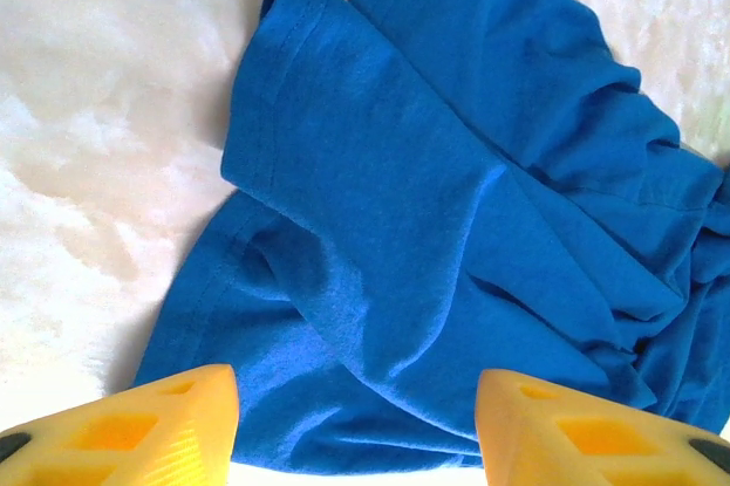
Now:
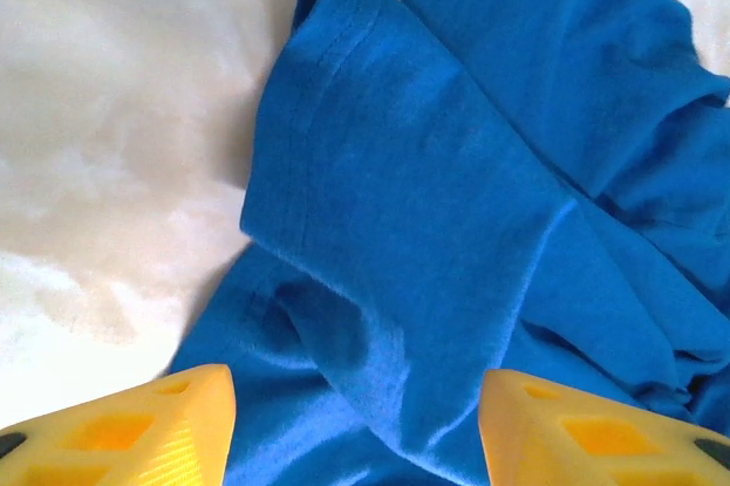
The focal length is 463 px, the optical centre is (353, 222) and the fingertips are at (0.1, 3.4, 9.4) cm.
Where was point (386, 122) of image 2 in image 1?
[338, 96]
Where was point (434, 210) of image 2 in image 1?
[382, 170]
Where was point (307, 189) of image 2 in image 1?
[274, 143]
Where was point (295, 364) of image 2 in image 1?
[270, 296]
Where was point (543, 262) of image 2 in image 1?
[480, 217]
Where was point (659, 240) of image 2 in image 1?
[586, 205]
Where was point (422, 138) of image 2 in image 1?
[369, 109]
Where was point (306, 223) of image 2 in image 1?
[273, 168]
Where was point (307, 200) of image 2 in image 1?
[274, 152]
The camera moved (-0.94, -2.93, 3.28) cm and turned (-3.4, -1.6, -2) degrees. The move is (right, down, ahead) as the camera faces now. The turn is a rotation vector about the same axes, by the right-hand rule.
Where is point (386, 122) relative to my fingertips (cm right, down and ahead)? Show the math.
Match in image 1: (338, 96)
Lens distortion: small
With the camera's turn undone = (338, 96) rotated by (3.4, 1.6, 2) degrees = (356, 66)
Shift in y = 66 − 122 = -56 px
Pixels from centre = 66 − 222 = -156 px
Depth = (focal length × move down − pixels from centre × move ahead) ÷ shift = (463 × (-2.93) − (-156) × 3.28) ÷ (-56) = (-1356.59 − (-511.68)) ÷ (-56) = -844.91 ÷ (-56) = 15.1 cm
Right of the camera = (x − centre x) × depth ÷ focal length = (386 − 353) × 15.1 ÷ 463 = 1.1 cm
Down from the camera = (y − centre y) × depth ÷ focal length = (122 − 222) × 15.1 ÷ 463 = -3.3 cm
Offset = (right, down, depth) − fingertips = (1.1, -3.3, 15.1) − (0.1, 3.4, 9.4) = (1.0, -6.7, 5.7) cm
Would closing now pinch that exact spot? no
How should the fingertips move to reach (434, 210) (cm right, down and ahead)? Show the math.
Match in image 1: (382, 170)
Lens distortion: small
With the camera's turn undone = (382, 170) rotated by (3.4, 1.6, 2) degrees = (398, 143)
Shift in y = 143 − 210 = -67 px
Pixels from centre = 143 − 222 = -79 px
Depth = (focal length × move down − pixels from centre × move ahead) ÷ shift = (463 × (-2.93) − (-79) × 3.28) ÷ (-67) = (-1356.59 − (-259.12)) ÷ (-67) = -1097.47 ÷ (-67) = 16.4 cm
Right of the camera = (x − centre x) × depth ÷ focal length = (434 − 353) × 16.4 ÷ 463 = 2.9 cm
Down from the camera = (y − centre y) × depth ÷ focal length = (210 − 222) × 16.4 ÷ 463 = -0.4 cm
Offset = (right, down, depth) − fingertips = (2.9, -0.4, 16.4) − (0.1, 3.4, 9.4) = (2.8, -3.8, 7.0) cm
Would closing now pinch that exact spot? no
